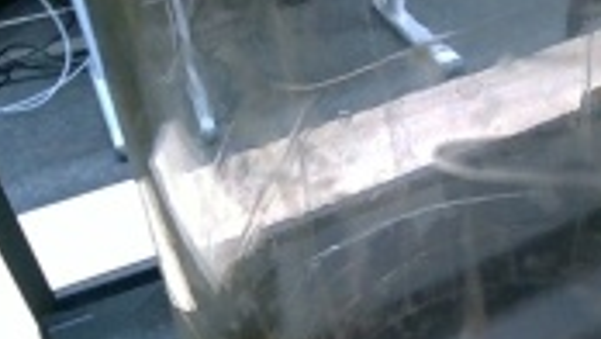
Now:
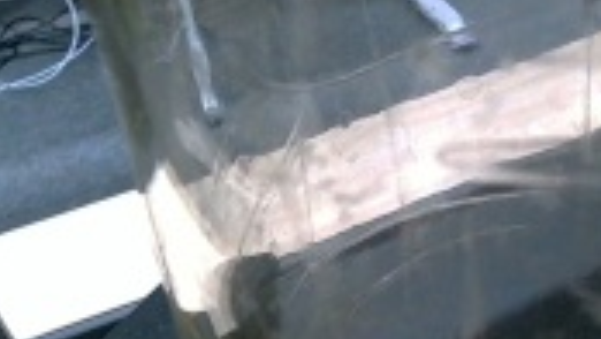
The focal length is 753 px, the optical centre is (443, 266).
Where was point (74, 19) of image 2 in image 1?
[66, 46]
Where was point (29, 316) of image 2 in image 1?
[58, 275]
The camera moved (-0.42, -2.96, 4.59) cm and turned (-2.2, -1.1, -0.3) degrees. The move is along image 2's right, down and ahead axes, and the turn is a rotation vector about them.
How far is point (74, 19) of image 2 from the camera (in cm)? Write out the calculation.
Match in image 1: (66, 46)
Lens distortion: small
With the camera's turn undone = (66, 46) rotated by (2.2, 1.1, 0.3) degrees = (81, 15)
Shift in x = 81 - 74 = 7 px, too small to triangulate
Depth: about 213.5 cm
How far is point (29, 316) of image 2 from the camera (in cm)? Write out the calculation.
Match in image 1: (58, 275)
Lens distortion: small
With the camera's turn undone = (58, 275) rotated by (2.2, 1.1, 0.3) degrees = (76, 244)
Shift in y = 244 - 316 = -72 px
Pixels from centre = 244 - 266 = -22 px
Depth = (focal length * move down - pixels from centre * move ahead) / shift = (753 * (-2.96) - (-22) * 4.59) / (-72) = (-2228.88 - (-100.98)) / (-72) = -2127.9 / (-72) = 29.6 cm
